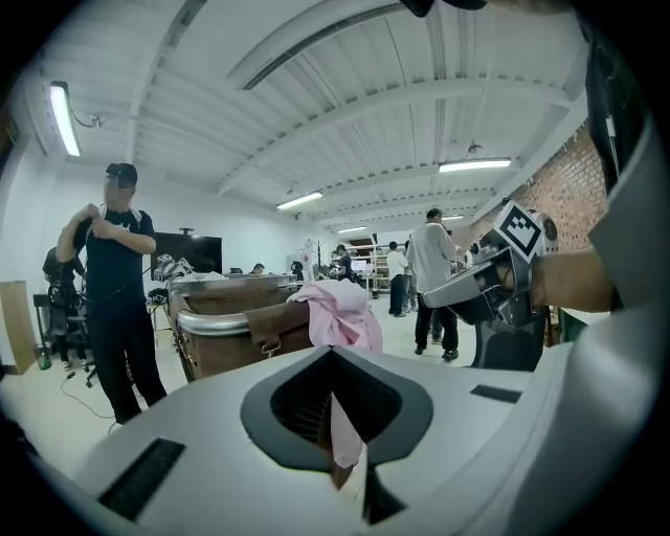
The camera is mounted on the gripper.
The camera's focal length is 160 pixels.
Input: What's the length of the vector from pixel (317, 132) to the cart at (236, 330)?
a) 3.9 m
b) 2.1 m
c) 1.2 m
Output: b)
Input: How far is pixel (292, 236) from me, looking through this camera?
a) 7.5 m
b) 4.7 m
c) 2.9 m
d) 11.9 m
Output: b)
Input: Pixel (372, 296) is how far from the camera?
a) 8.5 m
b) 25.5 m
c) 14.7 m
d) 4.9 m
Output: d)
Input: how far is it the pink garment at (337, 314) to pixel (372, 296)
a) 4.9 m
b) 2.6 m
Output: a)
Input: Does the pink garment at (337, 314) lie beyond 0.58 m of the camera?
a) No
b) Yes
Output: a)
Input: Is pixel (215, 242) nearer to the point the photo was taken from than the cart at (236, 330)?
a) Yes
b) No
Output: b)
Input: How far off is pixel (325, 233) from pixel (215, 242)?
a) 3.9 m
b) 1.8 m
c) 0.8 m
Output: a)
Input: Please report the distance between the lens and pixel (317, 132).
a) 0.4 m
b) 0.8 m
c) 2.9 m
d) 1.5 m
Output: d)
